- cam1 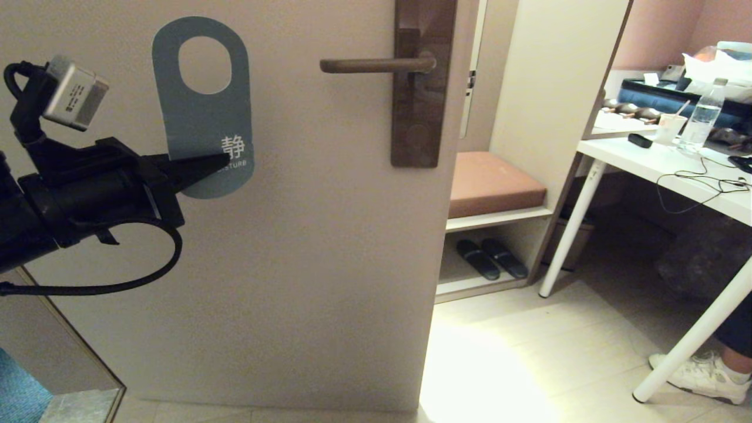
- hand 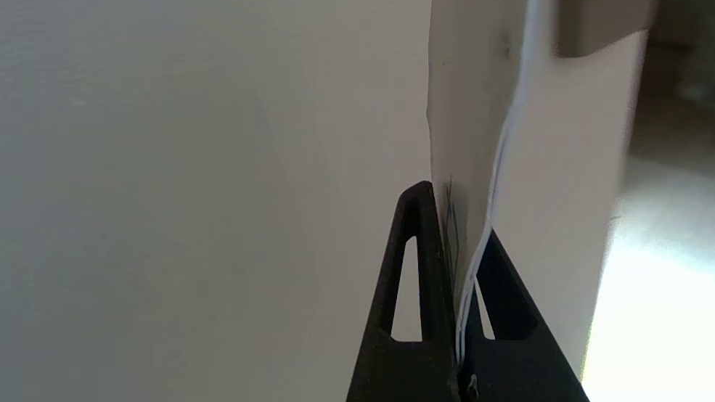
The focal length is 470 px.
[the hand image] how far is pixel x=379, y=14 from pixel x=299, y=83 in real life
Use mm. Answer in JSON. {"answer_mm": 53}
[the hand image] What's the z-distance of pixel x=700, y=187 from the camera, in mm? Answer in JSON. {"answer_mm": 1331}
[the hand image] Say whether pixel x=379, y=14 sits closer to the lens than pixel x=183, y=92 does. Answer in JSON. {"answer": false}
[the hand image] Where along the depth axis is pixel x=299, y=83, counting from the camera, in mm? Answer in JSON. {"answer_mm": 230}
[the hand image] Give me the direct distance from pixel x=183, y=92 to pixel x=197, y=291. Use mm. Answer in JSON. {"answer_mm": 105}
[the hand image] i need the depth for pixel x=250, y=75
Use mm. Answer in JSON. {"answer_mm": 216}
